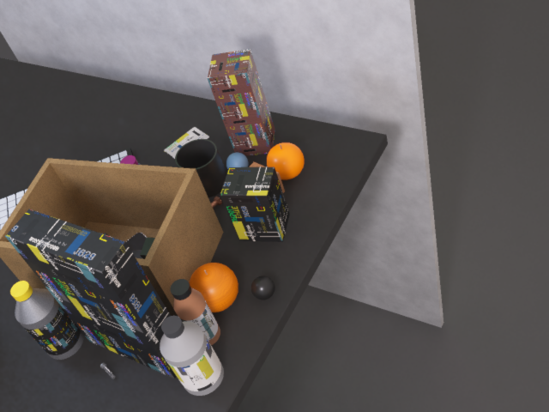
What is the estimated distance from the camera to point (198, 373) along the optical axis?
3.491 feet

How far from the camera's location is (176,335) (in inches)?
39.97

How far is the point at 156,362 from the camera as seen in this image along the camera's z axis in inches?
44.11

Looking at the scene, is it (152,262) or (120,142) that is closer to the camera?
(152,262)

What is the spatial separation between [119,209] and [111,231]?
6.1cm

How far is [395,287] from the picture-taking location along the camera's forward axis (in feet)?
6.864

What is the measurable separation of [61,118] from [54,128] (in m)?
0.031

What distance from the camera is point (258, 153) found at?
142.9cm

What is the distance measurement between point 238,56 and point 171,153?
28.4 centimetres

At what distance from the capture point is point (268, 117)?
1.416 m

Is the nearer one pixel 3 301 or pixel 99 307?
pixel 99 307

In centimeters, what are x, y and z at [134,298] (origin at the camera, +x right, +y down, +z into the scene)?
(-19.5, 12.8, 99.8)

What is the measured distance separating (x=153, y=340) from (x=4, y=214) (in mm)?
573

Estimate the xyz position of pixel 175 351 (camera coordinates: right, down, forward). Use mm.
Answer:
(-142, 208, 1028)

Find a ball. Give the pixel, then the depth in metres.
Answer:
(237, 160), 1.378 metres

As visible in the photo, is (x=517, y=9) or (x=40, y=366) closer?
(x=40, y=366)

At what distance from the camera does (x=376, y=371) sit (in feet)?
6.873

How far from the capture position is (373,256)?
202.2cm
